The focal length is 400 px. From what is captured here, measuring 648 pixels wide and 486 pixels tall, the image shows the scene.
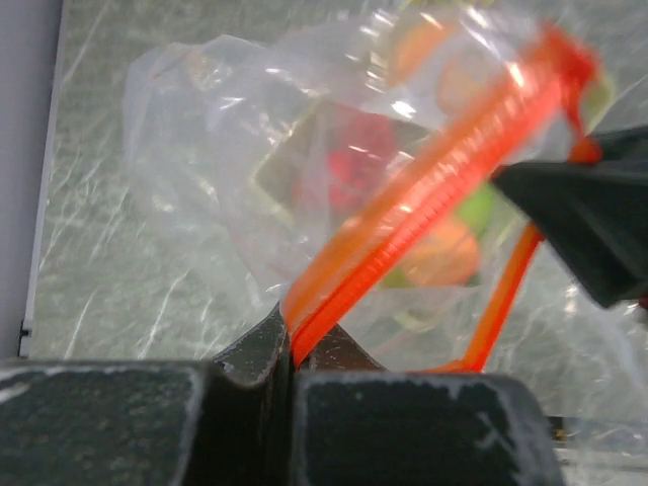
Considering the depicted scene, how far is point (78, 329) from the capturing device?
1.403 ft

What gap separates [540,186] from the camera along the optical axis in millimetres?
178

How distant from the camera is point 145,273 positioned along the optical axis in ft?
1.41

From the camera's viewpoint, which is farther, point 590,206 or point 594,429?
point 594,429

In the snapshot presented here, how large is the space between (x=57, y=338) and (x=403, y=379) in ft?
1.64

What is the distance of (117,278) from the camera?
0.43 metres

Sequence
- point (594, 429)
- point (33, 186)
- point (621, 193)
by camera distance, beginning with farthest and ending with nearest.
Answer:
point (33, 186), point (594, 429), point (621, 193)

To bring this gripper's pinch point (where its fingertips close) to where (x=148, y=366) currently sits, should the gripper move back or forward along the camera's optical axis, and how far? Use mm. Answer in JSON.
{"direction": "back", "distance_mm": 114}

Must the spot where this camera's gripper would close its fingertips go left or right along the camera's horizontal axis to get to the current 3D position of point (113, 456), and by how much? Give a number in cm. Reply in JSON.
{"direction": "left", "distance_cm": 1.7}

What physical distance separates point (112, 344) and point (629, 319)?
1.821 ft

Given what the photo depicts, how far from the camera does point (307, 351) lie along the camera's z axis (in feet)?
0.28

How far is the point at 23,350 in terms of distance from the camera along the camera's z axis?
44.0cm

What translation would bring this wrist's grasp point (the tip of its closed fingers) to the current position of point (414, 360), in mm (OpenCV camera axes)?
(67, 68, 147)

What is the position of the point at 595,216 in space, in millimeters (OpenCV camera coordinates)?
(116, -12, 167)

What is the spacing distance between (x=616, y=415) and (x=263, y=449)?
49.3cm

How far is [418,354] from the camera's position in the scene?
293 millimetres

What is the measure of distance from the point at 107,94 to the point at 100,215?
0.456 ft

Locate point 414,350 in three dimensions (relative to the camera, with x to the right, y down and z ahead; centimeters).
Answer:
(6.8, 7.8, 29.3)

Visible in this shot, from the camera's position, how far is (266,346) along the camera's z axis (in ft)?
0.29

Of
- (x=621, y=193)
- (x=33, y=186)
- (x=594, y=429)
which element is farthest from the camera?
(x=33, y=186)

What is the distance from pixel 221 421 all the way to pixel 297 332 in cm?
5.2

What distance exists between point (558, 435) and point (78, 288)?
53.6 centimetres

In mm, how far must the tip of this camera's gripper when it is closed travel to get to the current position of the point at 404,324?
160

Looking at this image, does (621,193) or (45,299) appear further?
(45,299)

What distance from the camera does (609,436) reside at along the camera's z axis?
1.342 ft

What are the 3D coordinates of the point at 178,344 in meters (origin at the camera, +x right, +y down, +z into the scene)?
(-0.155, 0.107, 0.424)
